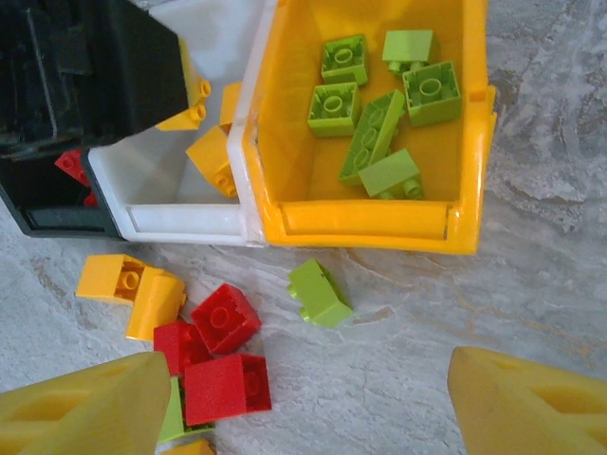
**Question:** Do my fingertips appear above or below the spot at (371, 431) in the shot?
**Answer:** Above.

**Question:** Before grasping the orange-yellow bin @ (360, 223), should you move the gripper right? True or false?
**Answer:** True.

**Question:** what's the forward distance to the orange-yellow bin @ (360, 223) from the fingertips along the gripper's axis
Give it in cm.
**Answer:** 11.6 cm.

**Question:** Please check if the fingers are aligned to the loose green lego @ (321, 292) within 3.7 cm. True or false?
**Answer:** False.

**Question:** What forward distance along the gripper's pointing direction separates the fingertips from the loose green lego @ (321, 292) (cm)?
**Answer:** 10.0 cm.

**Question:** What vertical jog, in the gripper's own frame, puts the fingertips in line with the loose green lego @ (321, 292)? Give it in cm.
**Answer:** Down: 4.7 cm.

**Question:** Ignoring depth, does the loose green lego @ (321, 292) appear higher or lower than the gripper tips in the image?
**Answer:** Higher.

